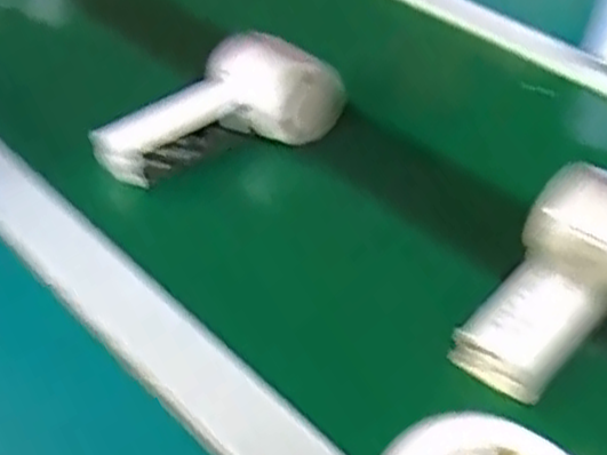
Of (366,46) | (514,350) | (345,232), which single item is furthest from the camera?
(366,46)

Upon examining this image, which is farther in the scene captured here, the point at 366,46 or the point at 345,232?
the point at 366,46

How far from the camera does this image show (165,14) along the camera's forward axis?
1.182 m

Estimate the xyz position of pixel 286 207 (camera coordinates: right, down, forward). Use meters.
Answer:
(-0.012, -0.014, 0.632)

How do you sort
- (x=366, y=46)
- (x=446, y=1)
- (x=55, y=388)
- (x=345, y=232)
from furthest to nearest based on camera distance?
1. (x=446, y=1)
2. (x=366, y=46)
3. (x=345, y=232)
4. (x=55, y=388)

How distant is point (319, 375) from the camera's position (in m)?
0.702

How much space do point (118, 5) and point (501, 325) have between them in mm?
773

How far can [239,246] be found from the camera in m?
0.617

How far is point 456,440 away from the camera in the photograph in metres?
0.262

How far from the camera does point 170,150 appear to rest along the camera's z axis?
1.832 ft

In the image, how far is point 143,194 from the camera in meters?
0.557

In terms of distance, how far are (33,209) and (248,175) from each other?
5.85 inches

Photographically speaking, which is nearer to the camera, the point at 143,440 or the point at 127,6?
the point at 143,440

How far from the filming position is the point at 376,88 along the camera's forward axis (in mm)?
1040

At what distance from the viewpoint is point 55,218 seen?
52.8cm

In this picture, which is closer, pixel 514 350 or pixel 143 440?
pixel 514 350

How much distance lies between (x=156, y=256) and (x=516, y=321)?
24.0cm

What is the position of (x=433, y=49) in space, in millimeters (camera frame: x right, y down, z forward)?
(144, -197, 1010)

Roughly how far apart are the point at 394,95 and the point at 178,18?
366mm

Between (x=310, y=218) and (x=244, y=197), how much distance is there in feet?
0.222

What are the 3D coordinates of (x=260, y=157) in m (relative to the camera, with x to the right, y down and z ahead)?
(-0.029, -0.047, 0.607)

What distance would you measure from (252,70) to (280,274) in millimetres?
147

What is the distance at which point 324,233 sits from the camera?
2.174 ft
